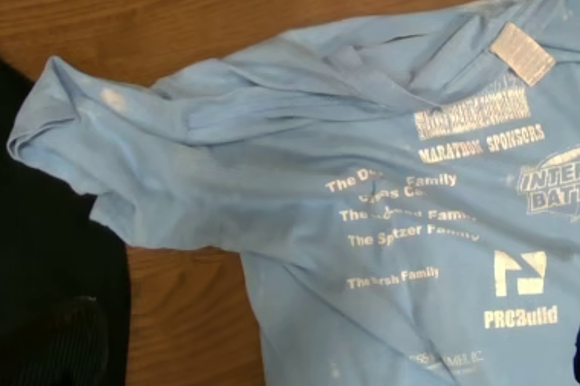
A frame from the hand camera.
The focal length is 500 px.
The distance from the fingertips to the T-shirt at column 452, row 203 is thirty centimetres.
